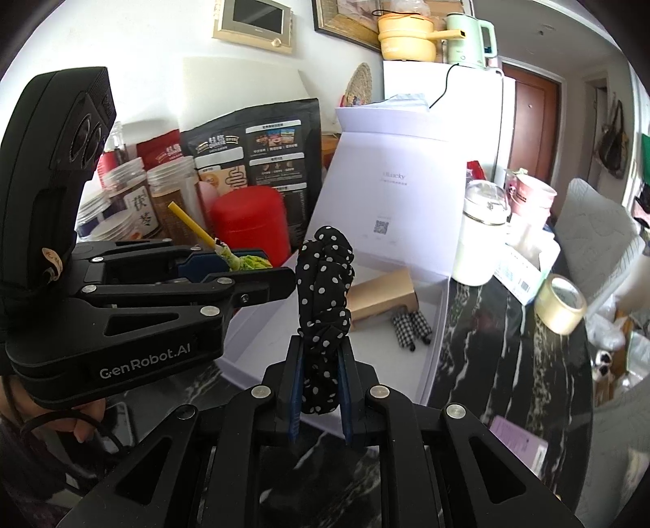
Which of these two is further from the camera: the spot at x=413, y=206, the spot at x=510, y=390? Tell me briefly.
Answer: the spot at x=413, y=206
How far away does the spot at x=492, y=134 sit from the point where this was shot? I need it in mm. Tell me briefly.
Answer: The camera is 626 mm from the spot at x=492, y=134.
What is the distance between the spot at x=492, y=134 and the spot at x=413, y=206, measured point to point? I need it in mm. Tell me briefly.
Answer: Straight line: 699 mm.
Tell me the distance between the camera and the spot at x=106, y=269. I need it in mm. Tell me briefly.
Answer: It's roughly 94 mm from the lens.
